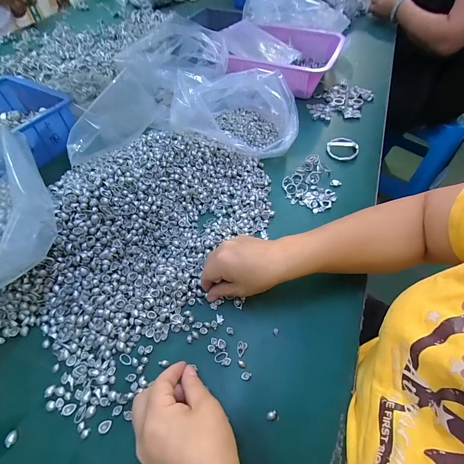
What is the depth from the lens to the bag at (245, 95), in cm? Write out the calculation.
Edge pixels: (170, 113), (298, 113)
True size across the line of sight ≈ 25.2 cm
Size in the image = 298 − 170 = 128 px
Focal length ≈ 260 px
Depth = focal length × true size / size in the image = 260 × 25.2 / 128 = 51.2 cm
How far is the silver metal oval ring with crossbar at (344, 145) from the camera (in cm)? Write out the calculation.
Edge pixels: (326, 149), (359, 149)
True size across the line of sight ≈ 6.7 cm
Size in the image = 359 − 326 = 33 px
Depth = focal length × true size / size in the image = 260 × 6.7 / 33 = 52.8 cm
